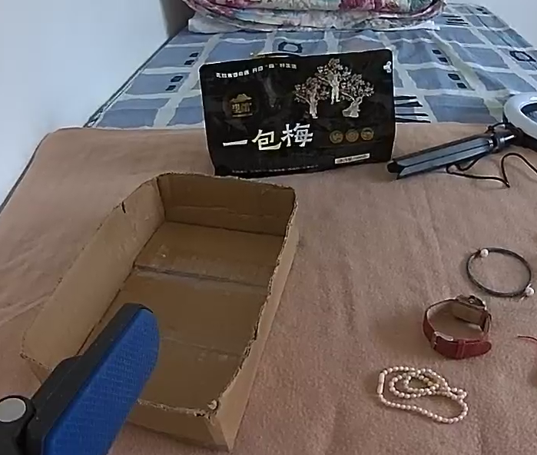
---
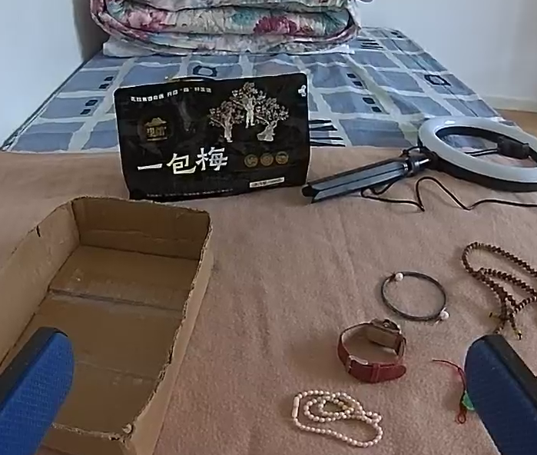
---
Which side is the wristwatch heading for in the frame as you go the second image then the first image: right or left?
right
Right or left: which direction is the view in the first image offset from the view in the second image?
left
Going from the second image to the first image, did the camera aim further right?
no
